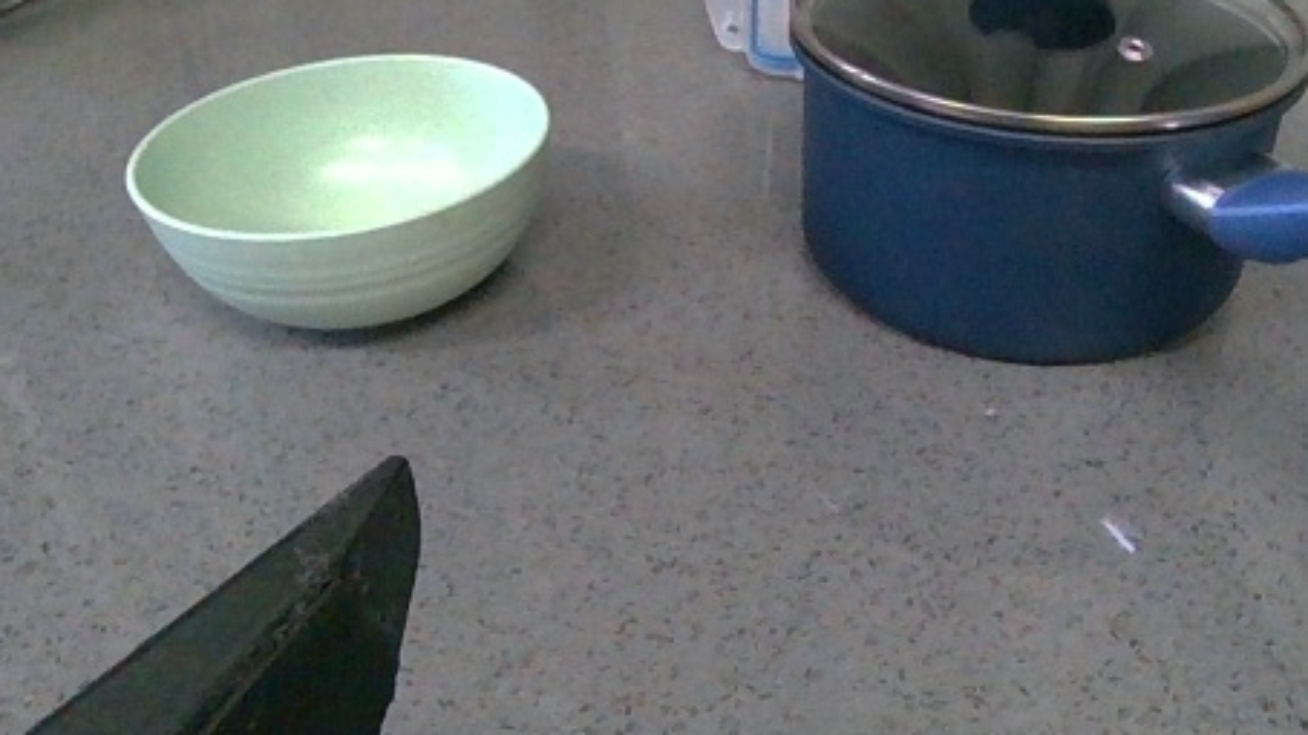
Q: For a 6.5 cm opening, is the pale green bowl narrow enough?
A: nope
